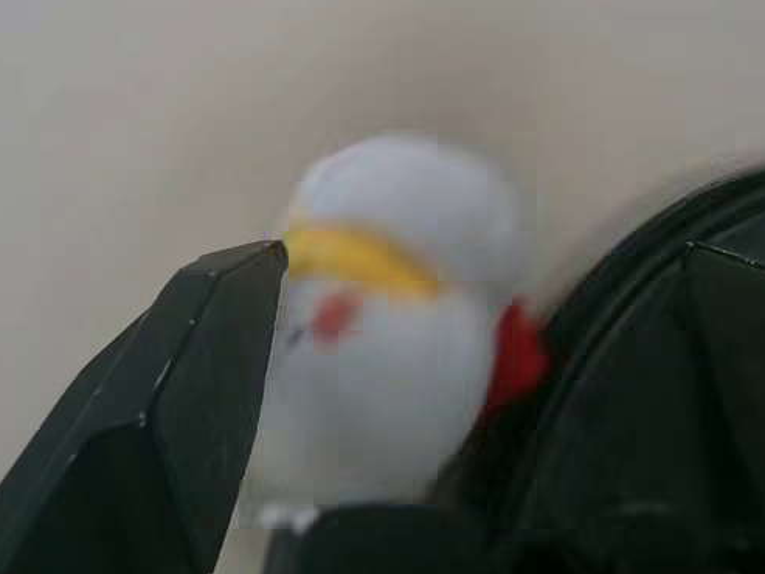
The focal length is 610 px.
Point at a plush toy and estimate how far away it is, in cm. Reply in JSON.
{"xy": [404, 334], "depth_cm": 9.7}
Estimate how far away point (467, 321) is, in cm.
10.2
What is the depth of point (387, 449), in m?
0.092
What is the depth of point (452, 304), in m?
0.102
